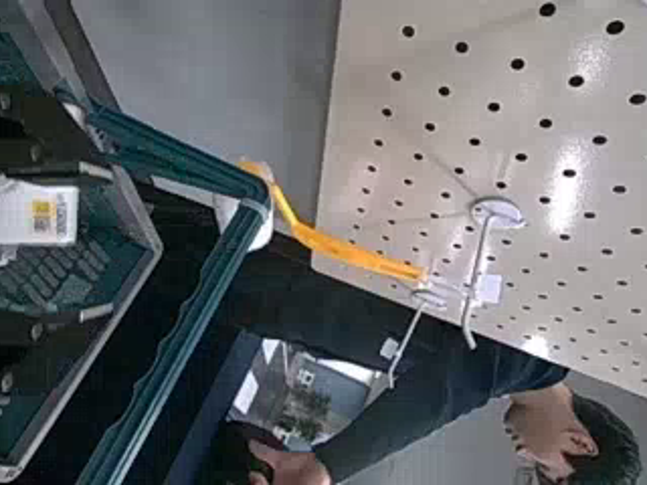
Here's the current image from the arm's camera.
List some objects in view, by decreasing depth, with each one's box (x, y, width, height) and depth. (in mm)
1. white metal hook: [461, 198, 65, 152]; 315 mm
2. yellow plastic strip: [239, 162, 186, 119]; 301 mm
3. teal plastic crate: [79, 105, 190, 380]; 264 mm

